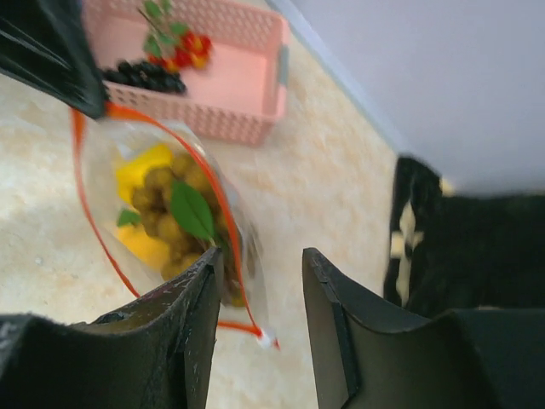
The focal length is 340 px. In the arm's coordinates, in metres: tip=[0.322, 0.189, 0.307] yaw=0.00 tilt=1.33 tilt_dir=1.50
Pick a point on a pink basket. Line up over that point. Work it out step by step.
Pink basket: pixel (230, 89)
Spot straight below the gripper: (193, 323)
Offset right in the image: about 0.019 m
Offset up in the image: about 0.359 m
Image right, in the arm's axes = (cos(yaw), sin(yaw)) = (cos(0.00), sin(0.00)) = (1.000, 0.000)
Image up, in the arm's axes = (-sin(yaw), cos(yaw)) = (0.000, 1.000)
Move = offset right * image right + offset up * image up = 0.019 * (1.000, 0.000) + 0.359 * (0.000, 1.000) = (0.019, 0.359) m
New position = tip + move = (0.322, 0.189) + (0.019, 0.359) = (0.341, 0.548) m
Distance to move = sqrt(0.019^2 + 0.359^2) = 0.360 m
Lined up before moving (within 0.02 m)? 0.360 >= 0.02, so no
